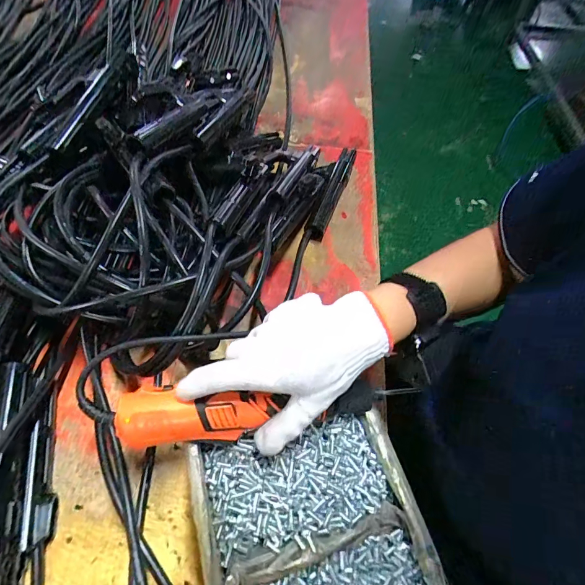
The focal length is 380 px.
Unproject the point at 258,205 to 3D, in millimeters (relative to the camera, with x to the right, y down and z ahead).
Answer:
(-45, -114, 490)

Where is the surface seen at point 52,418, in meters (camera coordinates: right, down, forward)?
(-0.251, 0.132, 0.392)

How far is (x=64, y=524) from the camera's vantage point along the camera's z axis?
349 mm

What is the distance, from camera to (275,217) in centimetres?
49.9

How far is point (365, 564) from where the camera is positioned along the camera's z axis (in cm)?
31.4

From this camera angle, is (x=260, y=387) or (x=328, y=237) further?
(x=328, y=237)

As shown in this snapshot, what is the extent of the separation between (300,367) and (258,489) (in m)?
0.12

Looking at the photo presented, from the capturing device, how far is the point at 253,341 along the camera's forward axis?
1.071 ft

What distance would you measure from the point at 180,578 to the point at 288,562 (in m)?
0.11

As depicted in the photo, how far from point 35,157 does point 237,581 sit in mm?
501

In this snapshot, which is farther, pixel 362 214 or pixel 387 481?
pixel 362 214

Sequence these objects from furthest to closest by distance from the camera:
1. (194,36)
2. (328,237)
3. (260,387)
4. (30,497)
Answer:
1. (194,36)
2. (328,237)
3. (30,497)
4. (260,387)

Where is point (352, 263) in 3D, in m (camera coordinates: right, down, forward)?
(0.087, -0.042, 0.539)

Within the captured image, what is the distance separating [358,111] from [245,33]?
1.414 ft

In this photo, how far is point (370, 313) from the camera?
316 millimetres

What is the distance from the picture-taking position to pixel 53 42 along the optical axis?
79.0cm

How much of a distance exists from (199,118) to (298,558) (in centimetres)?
50.9

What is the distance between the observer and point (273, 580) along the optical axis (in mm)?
299

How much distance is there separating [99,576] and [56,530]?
58mm

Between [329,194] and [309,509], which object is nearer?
[309,509]

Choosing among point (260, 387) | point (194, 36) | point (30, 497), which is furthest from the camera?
point (194, 36)

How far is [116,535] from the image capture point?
1.141 ft

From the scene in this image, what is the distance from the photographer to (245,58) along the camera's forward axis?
93.3cm
